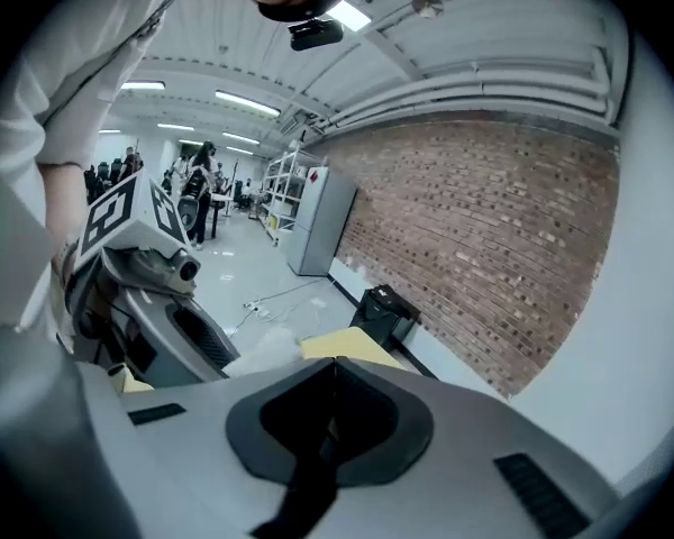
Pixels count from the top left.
(1) If you measured straight from the surface at [239, 176] to the surface at [270, 258] with a ruler, what would you get (centimeters)? Digits only.
Solution: 457
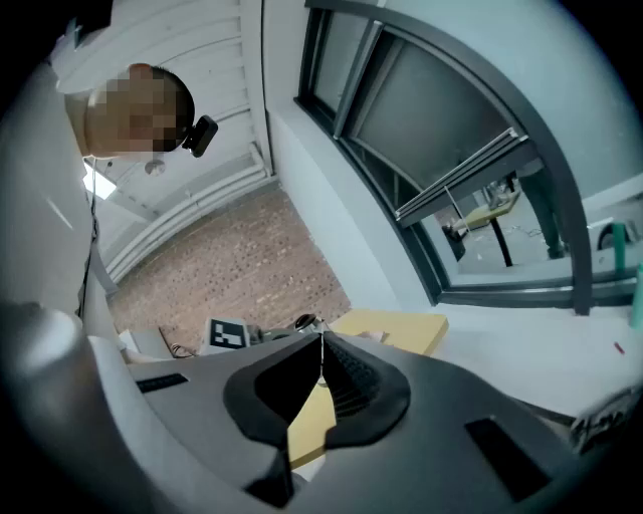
(2) If you measured straight from the surface at [291, 296] to the surface at [324, 290] with a ruler, what would you get (centimeters)? Digits only.
Solution: 43
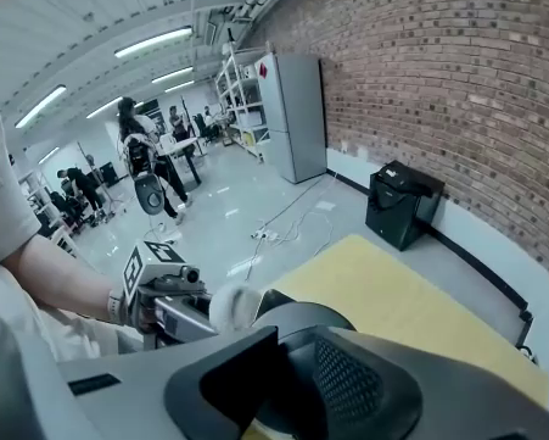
(3) If you measured straight from the surface at [203, 266] to the surface at [398, 189] with a ruler, what would you get (centimeters)? Digits only.
Solution: 166
